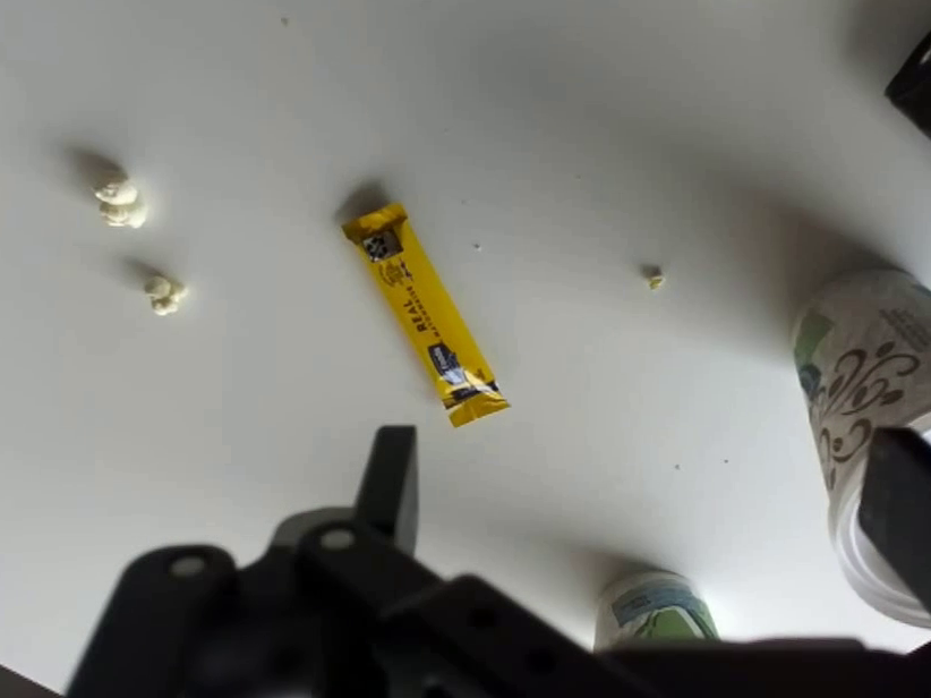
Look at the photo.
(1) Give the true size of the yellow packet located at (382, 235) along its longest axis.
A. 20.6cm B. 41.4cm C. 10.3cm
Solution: C.
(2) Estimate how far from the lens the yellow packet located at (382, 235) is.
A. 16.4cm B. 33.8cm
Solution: B.
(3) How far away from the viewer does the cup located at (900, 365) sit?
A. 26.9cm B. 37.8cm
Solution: A.
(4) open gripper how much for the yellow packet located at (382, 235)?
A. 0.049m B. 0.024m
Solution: B.
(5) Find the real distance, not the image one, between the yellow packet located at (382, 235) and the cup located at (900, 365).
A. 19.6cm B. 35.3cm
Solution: A.
